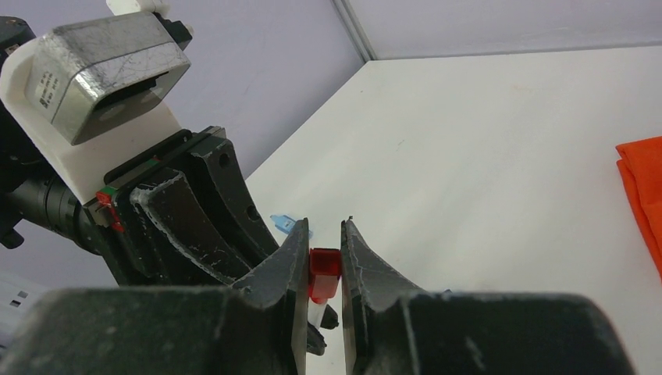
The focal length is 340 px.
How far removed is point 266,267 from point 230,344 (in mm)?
54

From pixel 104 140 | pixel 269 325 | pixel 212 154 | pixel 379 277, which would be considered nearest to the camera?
pixel 269 325

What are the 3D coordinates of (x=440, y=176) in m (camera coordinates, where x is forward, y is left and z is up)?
(0.467, -0.154, 0.016)

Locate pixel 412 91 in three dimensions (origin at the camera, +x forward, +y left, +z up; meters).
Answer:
(0.663, -0.164, 0.192)

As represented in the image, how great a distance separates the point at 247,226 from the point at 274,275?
0.092 m

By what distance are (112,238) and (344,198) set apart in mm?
416

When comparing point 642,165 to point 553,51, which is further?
point 553,51

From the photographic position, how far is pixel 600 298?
0.278 meters

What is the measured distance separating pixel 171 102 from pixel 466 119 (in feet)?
1.861

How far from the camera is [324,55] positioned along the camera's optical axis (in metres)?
0.850

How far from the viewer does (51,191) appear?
18.0 centimetres

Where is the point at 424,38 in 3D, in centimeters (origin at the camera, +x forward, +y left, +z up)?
(72.7, -20.6, 32.4)

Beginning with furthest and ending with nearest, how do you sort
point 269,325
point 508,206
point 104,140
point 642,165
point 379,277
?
point 508,206 > point 642,165 > point 104,140 > point 379,277 > point 269,325

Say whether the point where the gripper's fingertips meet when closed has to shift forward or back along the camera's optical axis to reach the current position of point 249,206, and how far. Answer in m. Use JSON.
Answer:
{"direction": "forward", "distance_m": 0.030}

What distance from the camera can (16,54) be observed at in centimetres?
10.8

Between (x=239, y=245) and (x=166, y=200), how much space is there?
1.88 inches

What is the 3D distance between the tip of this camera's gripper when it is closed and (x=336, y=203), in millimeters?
399

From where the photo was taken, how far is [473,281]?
0.343 m

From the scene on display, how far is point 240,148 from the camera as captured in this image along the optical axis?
79.9 centimetres

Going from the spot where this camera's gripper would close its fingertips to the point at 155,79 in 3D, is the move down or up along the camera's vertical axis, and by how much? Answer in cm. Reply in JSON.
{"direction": "up", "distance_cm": 5.5}

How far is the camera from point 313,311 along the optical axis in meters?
0.175

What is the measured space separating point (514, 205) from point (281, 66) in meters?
0.610

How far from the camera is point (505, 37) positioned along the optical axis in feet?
1.952

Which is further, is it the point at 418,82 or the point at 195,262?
the point at 418,82

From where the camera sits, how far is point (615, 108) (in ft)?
1.294

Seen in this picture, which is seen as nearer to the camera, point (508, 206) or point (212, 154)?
point (212, 154)

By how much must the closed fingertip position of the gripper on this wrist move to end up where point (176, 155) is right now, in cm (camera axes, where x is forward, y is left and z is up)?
(0.7, 7.0, 3.2)
